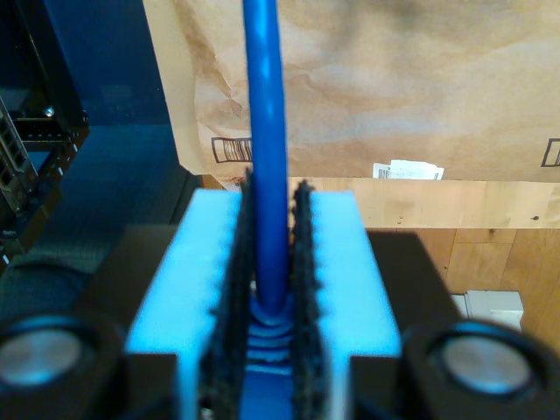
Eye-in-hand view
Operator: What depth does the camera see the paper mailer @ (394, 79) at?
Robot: 21.5 in
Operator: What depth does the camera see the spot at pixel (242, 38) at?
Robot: 21.1 in
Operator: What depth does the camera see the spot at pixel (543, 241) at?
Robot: 79.5 in
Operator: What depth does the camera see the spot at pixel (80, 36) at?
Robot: 23.6 in
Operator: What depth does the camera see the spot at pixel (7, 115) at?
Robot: 20.1 in
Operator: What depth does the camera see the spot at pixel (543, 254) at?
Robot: 81.0 in
